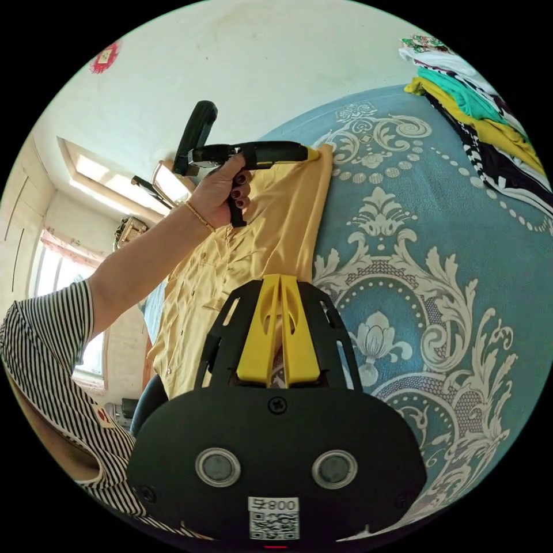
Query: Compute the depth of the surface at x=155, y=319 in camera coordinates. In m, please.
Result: about 0.791m
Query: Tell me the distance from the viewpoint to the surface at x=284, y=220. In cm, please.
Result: about 28.7cm
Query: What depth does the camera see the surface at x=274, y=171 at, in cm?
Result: about 39.0cm
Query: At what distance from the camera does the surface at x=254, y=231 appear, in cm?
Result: about 33.7cm
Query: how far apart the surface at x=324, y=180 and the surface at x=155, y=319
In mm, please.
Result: about 1053mm
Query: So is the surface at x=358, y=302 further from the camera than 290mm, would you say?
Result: no
